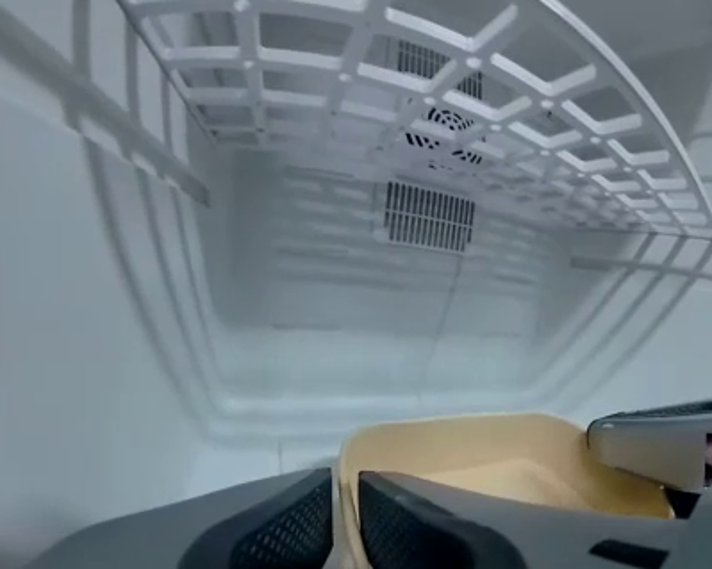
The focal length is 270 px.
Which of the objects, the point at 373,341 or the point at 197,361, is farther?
the point at 373,341

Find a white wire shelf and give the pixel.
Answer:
(402, 75)

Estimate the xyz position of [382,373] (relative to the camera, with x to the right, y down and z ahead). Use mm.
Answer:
(25, 82, 239)

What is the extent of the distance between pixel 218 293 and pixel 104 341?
0.13 metres

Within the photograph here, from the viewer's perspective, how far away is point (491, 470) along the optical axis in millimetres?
130

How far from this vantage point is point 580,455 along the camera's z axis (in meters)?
0.13

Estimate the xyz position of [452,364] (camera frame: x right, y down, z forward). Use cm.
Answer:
(9.9, 8.0, 25.8)

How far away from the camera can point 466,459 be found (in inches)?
5.11

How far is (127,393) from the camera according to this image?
2.81 inches

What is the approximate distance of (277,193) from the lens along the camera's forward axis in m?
0.19

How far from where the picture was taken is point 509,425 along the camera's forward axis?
5.56 inches

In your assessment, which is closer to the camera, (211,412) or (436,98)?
(436,98)

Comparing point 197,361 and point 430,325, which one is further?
point 430,325

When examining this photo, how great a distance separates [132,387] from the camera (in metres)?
0.07

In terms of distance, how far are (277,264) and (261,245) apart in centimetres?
1.9

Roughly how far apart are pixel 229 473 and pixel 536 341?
13.11 inches

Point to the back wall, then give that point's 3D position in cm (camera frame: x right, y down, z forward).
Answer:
[429, 211], at (6.2, -6.4, 23.0)

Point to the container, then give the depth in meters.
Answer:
(491,461), 0.133 meters

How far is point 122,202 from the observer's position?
7.0 cm

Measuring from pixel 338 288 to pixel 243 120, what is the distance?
0.13m
